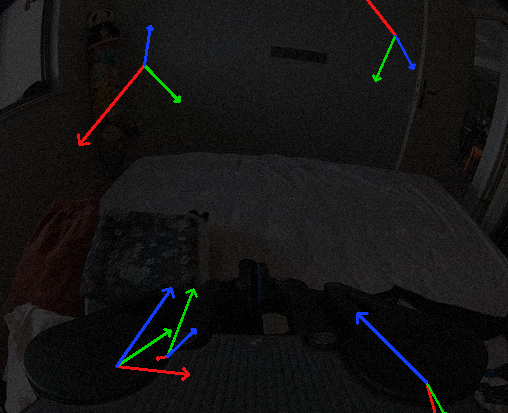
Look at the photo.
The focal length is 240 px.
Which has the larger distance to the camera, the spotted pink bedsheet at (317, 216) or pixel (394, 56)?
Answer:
pixel (394, 56)
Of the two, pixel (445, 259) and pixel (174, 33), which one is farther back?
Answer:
pixel (174, 33)
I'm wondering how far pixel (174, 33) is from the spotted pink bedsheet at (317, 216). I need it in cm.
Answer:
166
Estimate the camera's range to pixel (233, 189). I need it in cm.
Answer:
87
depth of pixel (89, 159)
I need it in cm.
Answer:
154
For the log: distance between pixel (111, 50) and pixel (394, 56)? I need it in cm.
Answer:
220
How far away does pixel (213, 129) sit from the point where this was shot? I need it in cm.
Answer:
179
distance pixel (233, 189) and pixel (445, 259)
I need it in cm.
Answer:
83
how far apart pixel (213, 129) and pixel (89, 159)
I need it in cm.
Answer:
107
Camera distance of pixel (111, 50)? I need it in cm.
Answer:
122
